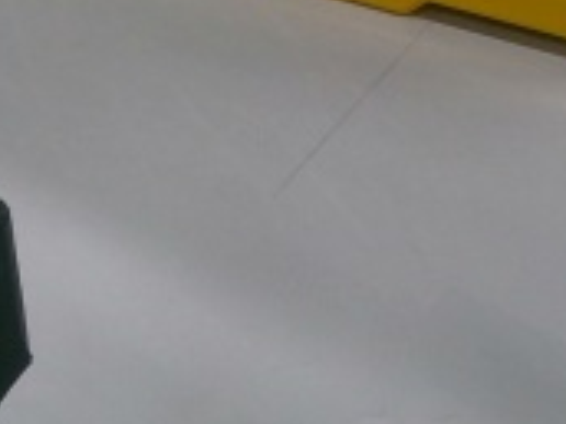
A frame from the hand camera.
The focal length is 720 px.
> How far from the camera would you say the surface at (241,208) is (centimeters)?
19.2 centimeters or so.
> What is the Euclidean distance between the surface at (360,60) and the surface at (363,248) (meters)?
About 0.086 meters, straight-line.
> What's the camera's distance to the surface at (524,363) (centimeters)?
Depth: 15.8 centimeters.
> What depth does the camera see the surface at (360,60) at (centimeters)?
24.2 centimeters or so.
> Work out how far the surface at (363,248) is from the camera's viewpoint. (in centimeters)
The depth is 18.2 centimeters.
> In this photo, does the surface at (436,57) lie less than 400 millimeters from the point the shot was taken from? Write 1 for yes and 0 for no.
1
